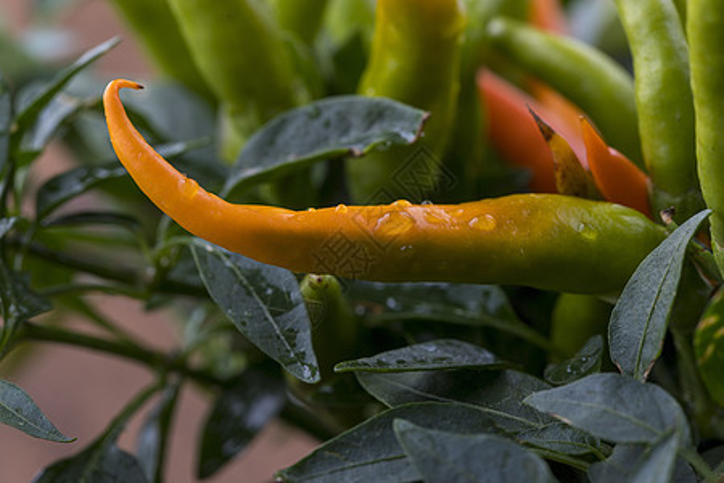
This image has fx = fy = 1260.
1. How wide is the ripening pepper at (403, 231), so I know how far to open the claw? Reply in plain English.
Just about 1 cm.
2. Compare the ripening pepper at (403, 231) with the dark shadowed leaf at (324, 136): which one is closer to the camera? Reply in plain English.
The ripening pepper, by the look of it.
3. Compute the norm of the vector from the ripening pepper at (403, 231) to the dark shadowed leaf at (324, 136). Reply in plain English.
3 cm or so.
